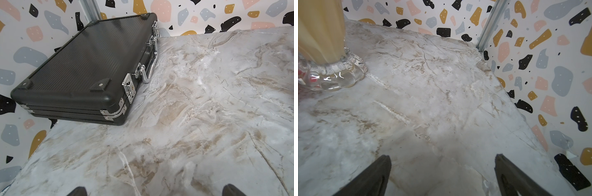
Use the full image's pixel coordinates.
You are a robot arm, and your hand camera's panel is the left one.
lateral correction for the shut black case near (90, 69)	left
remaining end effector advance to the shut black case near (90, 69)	187 mm
